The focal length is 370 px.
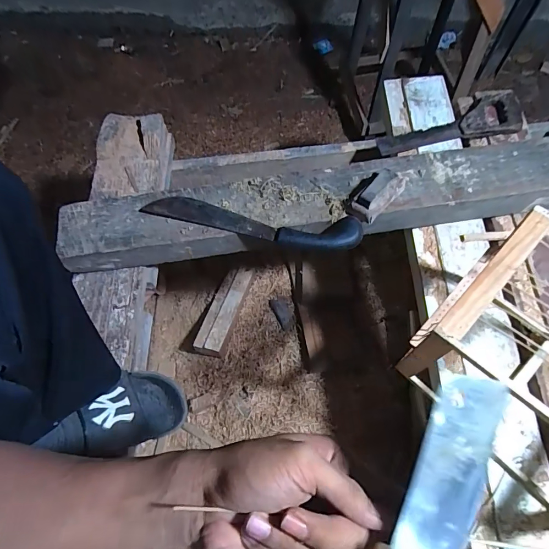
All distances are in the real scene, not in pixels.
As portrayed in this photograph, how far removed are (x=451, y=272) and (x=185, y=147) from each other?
4.024ft

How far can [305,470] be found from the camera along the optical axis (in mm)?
198

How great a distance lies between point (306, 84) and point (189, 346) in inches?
57.63

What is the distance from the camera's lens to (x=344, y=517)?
0.198 meters

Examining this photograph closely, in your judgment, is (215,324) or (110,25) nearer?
(215,324)

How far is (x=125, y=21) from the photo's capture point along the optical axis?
6.198ft

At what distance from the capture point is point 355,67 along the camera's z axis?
71.85 inches

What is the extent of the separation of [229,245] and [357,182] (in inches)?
10.07

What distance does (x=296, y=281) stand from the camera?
112.3 centimetres

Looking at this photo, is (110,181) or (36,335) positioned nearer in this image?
(36,335)

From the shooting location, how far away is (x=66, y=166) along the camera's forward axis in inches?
61.75

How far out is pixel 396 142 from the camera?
2.670 feet

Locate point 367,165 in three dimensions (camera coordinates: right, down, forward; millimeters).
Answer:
(171, -196, 695)

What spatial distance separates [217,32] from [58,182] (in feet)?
3.872

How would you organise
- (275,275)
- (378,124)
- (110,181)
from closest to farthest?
1. (110,181)
2. (275,275)
3. (378,124)

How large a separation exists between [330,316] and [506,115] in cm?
62.9

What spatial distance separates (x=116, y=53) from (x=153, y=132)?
1.388 metres

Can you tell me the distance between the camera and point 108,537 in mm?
227

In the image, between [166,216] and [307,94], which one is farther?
[307,94]

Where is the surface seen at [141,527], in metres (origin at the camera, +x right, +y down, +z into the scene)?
(-0.084, 0.159, 0.223)

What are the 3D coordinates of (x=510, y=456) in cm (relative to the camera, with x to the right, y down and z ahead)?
(34.8, 27.1, 52.9)

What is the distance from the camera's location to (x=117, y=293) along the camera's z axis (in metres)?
0.668

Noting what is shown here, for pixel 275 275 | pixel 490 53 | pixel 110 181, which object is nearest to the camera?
pixel 110 181
